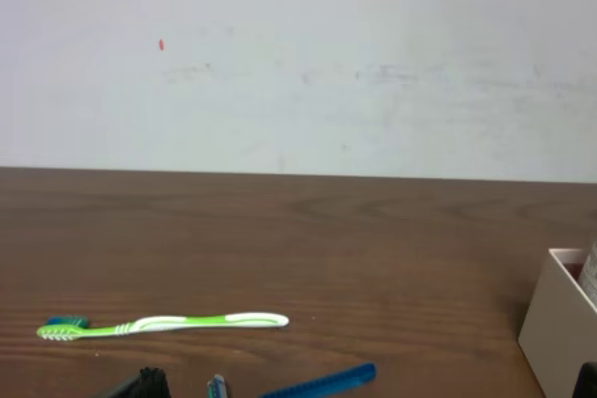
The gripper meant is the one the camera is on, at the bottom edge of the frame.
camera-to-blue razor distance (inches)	11.5
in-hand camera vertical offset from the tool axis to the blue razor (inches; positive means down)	6.0
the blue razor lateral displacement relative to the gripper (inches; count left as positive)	1.4
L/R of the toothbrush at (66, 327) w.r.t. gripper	left
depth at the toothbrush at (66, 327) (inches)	13.0
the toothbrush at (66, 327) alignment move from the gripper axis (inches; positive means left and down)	[9.1, 5.4]
